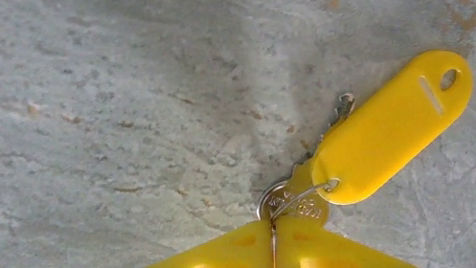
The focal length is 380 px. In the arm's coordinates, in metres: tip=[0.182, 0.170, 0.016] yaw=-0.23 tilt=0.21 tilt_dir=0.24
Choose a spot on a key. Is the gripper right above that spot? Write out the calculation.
Key: at (293, 203)
Where the gripper would land: (269, 220)
Error right in the image ≈ 0.006 m
Error up in the image ≈ 0.006 m
Image right, in the arm's axes = (cos(yaw), sin(yaw)) = (cos(-0.23), sin(-0.23)) = (0.974, -0.228)
Image up, in the arm's axes = (-sin(yaw), cos(yaw)) = (0.228, 0.974)
Move = error right * image right + error up * image up = 0.006 * (0.974, -0.228) + 0.006 * (0.228, 0.974) = (0.007, 0.004) m
New position = tip + move = (0.182, 0.170) + (0.007, 0.004) = (0.189, 0.174) m
Length of the move = sqrt(0.007^2 + 0.004^2) = 0.008 m
Lined up (within 0.02 m)? 0.008 < 0.02, so yes
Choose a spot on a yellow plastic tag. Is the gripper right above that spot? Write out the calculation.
Yellow plastic tag: at (394, 124)
Where the gripper would land: (269, 220)
Error right in the image ≈ 0.031 m
Error up in the image ≈ 0.027 m
Image right, in the arm's axes = (cos(yaw), sin(yaw)) = (cos(-0.23), sin(-0.23)) = (0.974, -0.228)
Image up, in the arm's axes = (-sin(yaw), cos(yaw)) = (0.228, 0.974)
Move = error right * image right + error up * image up = 0.031 * (0.974, -0.228) + 0.027 * (0.228, 0.974) = (0.036, 0.019) m
New position = tip + move = (0.182, 0.170) + (0.036, 0.019) = (0.218, 0.189) m
Length of the move = sqrt(0.036^2 + 0.019^2) = 0.041 m
Lined up (within 0.02 m)? 0.041 >= 0.02, so no
